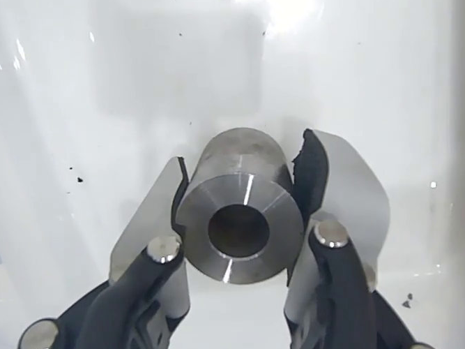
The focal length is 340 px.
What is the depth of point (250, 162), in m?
0.102
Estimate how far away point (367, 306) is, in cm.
7.1
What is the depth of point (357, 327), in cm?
6.7
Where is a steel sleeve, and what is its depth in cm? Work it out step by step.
Location: (239, 225)
Edges: (180, 222), (290, 193)
Size in pixels = sqrt((290 - 180)**2 + (222 - 193)**2) = 114 px
Physical size ~ 3.3 cm
Distance = focal length * physical size / size in pixels = 340 * 3.3 / 114 = 9.8 cm
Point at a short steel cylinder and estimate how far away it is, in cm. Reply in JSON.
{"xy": [242, 177], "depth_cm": 9.3}
